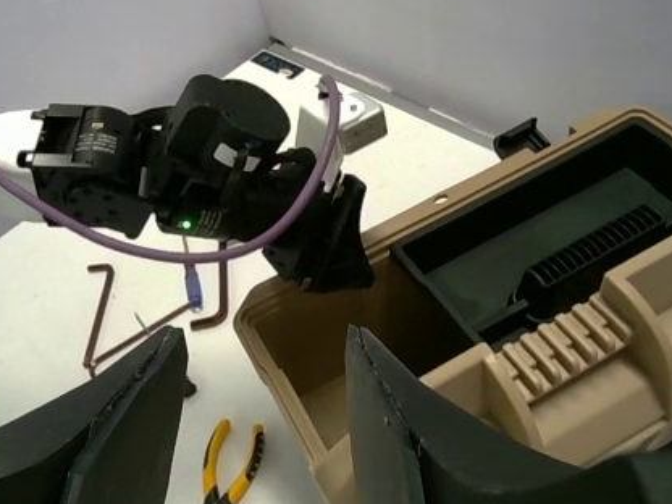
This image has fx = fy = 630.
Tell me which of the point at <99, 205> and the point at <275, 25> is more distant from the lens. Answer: The point at <275, 25>
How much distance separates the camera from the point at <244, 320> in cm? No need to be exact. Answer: 55 centimetres
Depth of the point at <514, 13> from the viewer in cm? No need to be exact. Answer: 76 centimetres
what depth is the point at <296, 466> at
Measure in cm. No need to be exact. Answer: 63 centimetres
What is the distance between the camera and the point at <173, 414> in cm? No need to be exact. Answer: 13 centimetres
